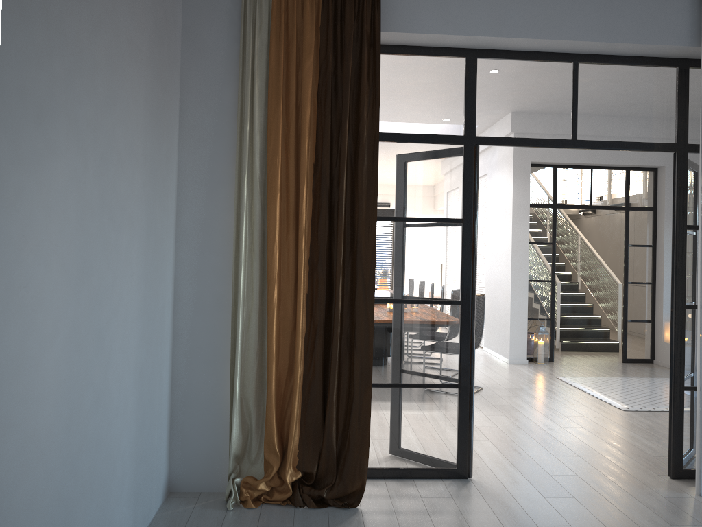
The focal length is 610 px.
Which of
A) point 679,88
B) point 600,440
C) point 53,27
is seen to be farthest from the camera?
point 600,440

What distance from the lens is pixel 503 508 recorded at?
11.0ft

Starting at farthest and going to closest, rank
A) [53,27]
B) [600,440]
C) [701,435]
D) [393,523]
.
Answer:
[600,440] → [701,435] → [393,523] → [53,27]

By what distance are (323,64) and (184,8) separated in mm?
872

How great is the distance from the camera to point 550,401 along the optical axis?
19.6 ft

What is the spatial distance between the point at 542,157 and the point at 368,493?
19.2 ft

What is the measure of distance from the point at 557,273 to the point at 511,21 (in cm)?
820

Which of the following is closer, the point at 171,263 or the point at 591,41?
the point at 171,263

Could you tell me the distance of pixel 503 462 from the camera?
13.6ft

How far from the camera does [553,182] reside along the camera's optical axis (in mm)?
8333

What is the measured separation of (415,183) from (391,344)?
1.02 m

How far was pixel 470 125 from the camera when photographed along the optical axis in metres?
3.83

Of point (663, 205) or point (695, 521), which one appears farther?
point (663, 205)

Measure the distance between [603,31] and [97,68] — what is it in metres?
2.94

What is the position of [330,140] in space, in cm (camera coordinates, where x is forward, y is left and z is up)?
(346, 12, 61)

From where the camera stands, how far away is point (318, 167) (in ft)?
11.4

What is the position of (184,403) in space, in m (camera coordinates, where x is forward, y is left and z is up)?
(3.49, 0.95, -0.89)

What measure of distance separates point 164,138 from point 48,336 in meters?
1.59

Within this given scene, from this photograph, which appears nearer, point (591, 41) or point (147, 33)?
point (147, 33)

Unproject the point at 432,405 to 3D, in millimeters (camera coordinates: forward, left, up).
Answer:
(3801, -508, -985)

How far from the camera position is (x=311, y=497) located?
3337mm

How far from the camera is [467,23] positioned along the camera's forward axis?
3625 mm

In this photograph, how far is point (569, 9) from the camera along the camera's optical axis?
3664 mm
